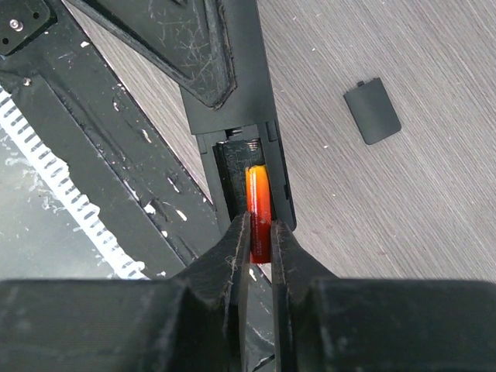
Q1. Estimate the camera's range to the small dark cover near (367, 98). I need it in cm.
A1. 32.2 centimeters

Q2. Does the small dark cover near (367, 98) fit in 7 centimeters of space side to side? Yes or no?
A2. yes

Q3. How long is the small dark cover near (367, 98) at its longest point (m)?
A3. 0.058 meters

